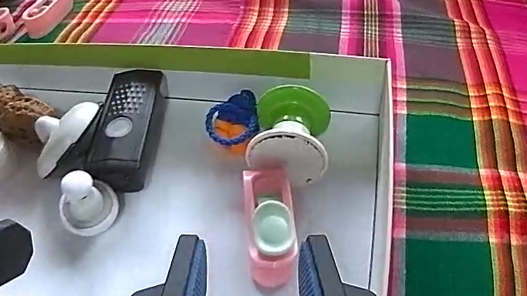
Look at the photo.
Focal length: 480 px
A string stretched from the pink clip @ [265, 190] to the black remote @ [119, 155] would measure 65 millimetres.
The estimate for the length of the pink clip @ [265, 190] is 46 millimetres.
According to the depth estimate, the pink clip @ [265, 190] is 184 millimetres from the camera.
